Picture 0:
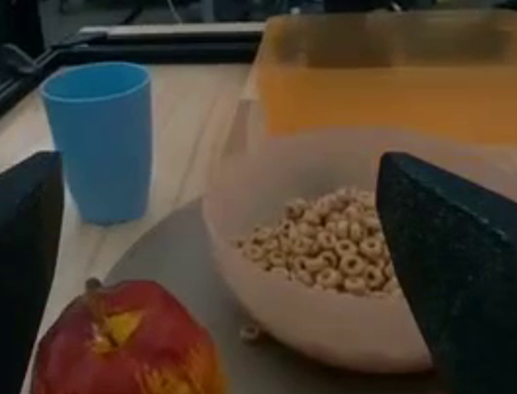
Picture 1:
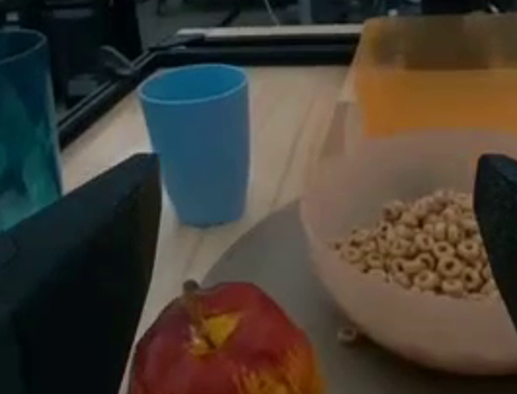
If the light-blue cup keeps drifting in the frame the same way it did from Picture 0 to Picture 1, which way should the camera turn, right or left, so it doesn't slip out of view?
Right.
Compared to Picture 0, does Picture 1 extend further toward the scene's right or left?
Left.
